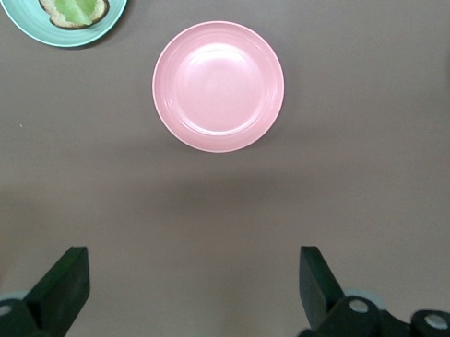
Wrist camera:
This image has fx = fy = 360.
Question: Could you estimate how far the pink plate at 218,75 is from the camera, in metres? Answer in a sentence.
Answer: The z-distance from the camera to the pink plate at 218,75 is 0.553 metres.

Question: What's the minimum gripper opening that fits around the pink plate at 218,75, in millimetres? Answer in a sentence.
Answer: Width-wise, the pink plate at 218,75 comes in at 196 millimetres.

